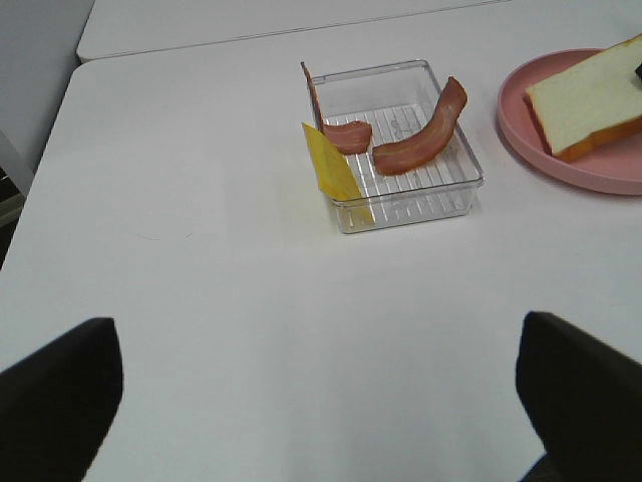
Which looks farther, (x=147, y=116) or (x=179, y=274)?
(x=147, y=116)

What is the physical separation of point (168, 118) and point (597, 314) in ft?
1.589

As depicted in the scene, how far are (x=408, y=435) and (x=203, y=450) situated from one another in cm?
14.1

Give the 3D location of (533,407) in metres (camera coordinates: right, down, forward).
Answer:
(0.049, 0.043, 0.114)

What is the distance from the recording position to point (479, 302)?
15.74 inches

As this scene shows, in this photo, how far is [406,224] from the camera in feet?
1.501

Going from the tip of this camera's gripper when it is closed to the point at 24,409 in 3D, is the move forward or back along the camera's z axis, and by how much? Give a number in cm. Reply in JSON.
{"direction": "back", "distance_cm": 3.8}

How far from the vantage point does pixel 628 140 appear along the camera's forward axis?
497 millimetres

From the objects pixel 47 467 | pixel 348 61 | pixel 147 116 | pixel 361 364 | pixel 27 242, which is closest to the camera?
pixel 47 467

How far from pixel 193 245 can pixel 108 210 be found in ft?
0.351

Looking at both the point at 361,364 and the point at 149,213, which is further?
the point at 149,213

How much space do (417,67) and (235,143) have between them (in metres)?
0.215

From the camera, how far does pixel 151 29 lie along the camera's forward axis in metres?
0.731

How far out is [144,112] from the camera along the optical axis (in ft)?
1.975

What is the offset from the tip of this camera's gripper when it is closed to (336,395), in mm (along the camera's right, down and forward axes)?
(13, 96, 240)

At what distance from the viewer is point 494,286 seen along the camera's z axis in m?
0.408

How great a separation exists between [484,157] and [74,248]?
0.411 m

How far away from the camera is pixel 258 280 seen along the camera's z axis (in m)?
0.431

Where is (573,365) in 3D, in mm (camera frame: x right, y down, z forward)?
(50, 29, 99)

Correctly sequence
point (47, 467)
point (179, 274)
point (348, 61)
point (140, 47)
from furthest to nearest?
point (140, 47) > point (348, 61) > point (179, 274) > point (47, 467)

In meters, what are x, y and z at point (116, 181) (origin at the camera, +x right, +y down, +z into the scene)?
(-0.214, -0.040, 0.528)

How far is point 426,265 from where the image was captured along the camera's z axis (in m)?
0.427

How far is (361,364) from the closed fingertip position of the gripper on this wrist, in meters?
0.267

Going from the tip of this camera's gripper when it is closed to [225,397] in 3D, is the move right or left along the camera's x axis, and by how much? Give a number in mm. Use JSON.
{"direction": "left", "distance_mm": 69}

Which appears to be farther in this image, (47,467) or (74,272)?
(74,272)

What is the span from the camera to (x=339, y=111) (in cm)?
56.9

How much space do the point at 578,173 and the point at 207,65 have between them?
18.24 inches
